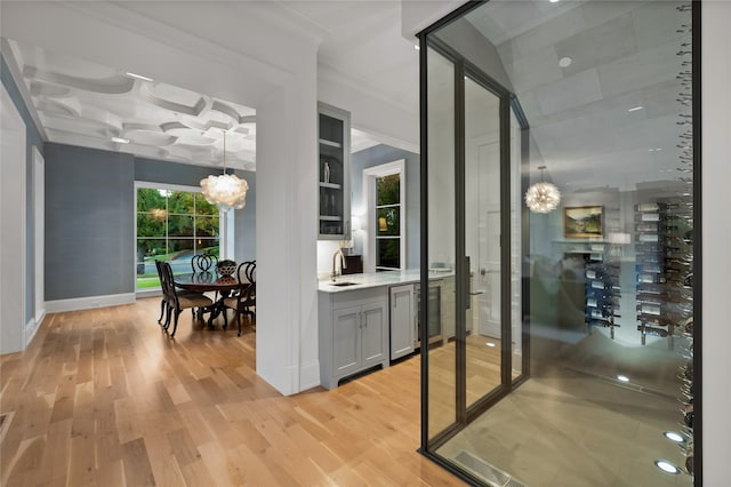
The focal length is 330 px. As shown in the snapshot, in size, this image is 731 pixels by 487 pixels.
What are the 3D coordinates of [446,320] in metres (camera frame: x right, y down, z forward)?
(0.47, 0.45, 1.94)

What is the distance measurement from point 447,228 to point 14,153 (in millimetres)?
4877

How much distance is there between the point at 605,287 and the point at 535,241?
0.34 m

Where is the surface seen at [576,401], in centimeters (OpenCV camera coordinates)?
(92, 69, 146)

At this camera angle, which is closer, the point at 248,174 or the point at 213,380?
the point at 213,380

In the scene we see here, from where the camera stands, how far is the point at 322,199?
10.5ft

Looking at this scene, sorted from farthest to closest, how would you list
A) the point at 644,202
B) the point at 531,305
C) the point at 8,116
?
the point at 8,116 > the point at 531,305 > the point at 644,202

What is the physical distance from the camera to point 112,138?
551cm

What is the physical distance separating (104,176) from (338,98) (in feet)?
17.1

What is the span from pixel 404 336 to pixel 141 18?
318cm

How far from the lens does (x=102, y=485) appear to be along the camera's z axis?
1.68m

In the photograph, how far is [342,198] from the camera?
3336 mm

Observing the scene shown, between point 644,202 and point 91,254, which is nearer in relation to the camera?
point 644,202

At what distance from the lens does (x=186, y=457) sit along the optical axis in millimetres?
1883

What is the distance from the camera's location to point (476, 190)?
1854 millimetres

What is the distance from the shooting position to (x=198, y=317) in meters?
5.19

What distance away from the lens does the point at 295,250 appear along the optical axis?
2.67 m

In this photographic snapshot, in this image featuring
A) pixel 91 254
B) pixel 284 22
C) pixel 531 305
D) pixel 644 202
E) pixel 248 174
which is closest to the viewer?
pixel 644 202

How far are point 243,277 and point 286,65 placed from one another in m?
3.34

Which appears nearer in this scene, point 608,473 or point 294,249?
point 608,473

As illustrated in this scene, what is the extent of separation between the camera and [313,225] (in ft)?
9.21

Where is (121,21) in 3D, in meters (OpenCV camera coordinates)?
(-1.42, -1.29, 1.94)

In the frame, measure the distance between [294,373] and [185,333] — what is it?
2590mm
